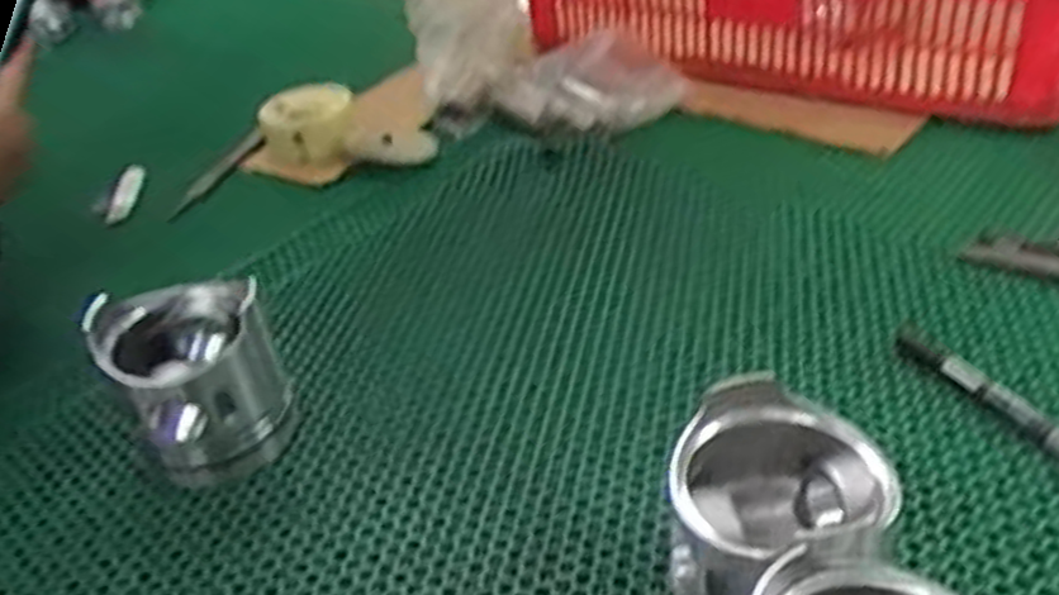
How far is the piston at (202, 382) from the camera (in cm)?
59.7
